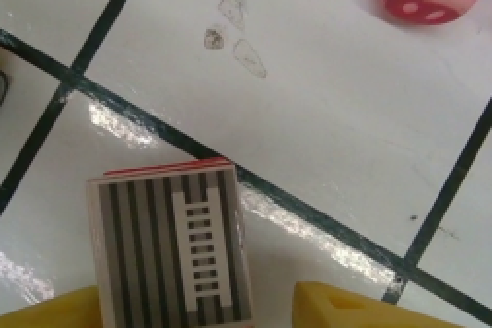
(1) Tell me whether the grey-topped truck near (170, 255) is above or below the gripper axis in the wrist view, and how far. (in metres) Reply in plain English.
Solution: Roughly 0.026 meters up.
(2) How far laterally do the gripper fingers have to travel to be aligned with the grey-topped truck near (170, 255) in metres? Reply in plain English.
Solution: 0.006 meters left, roughly.
